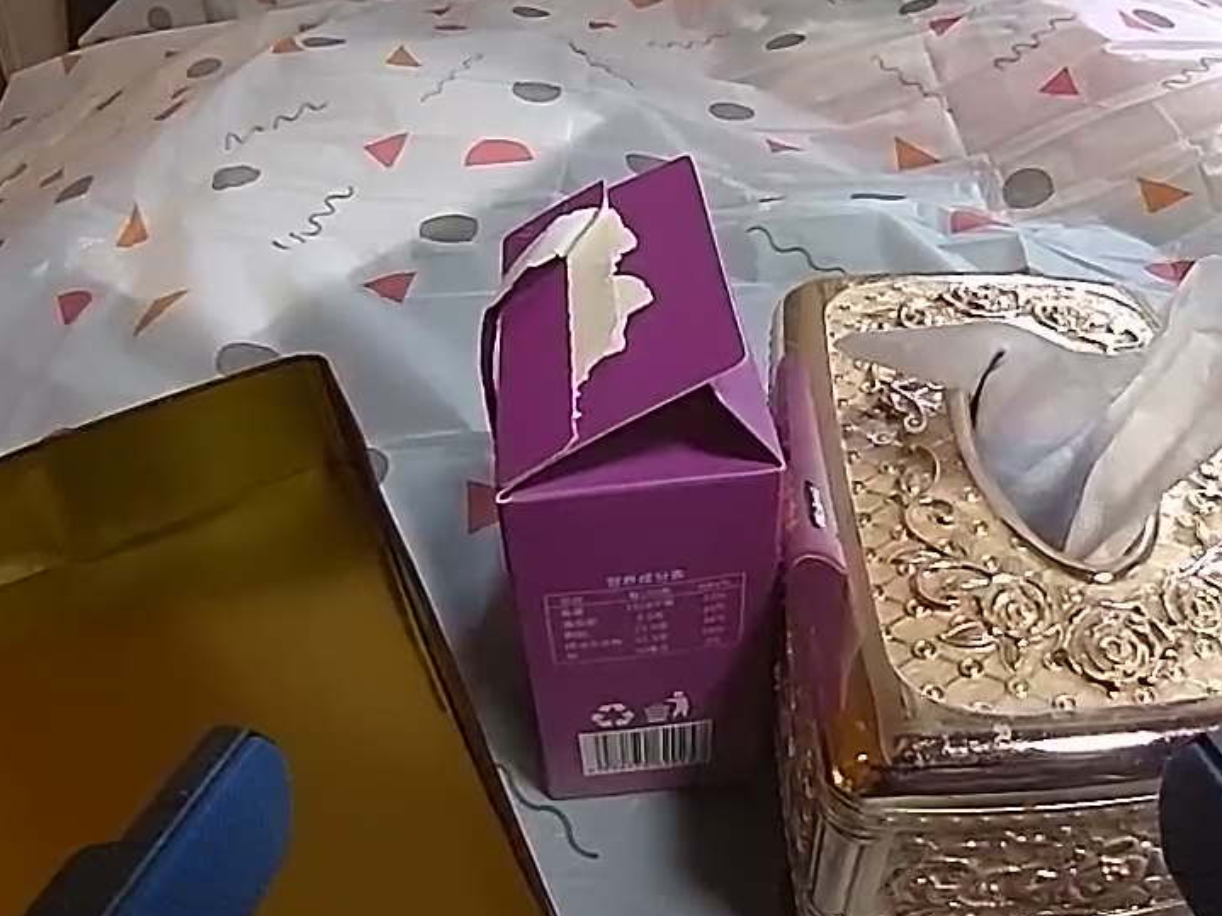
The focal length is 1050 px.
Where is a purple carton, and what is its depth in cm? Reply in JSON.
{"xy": [631, 422], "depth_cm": 21.7}
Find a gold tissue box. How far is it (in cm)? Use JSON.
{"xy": [990, 706], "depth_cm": 18.7}
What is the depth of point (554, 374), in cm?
22.1
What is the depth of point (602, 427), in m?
0.20
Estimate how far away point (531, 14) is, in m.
0.80
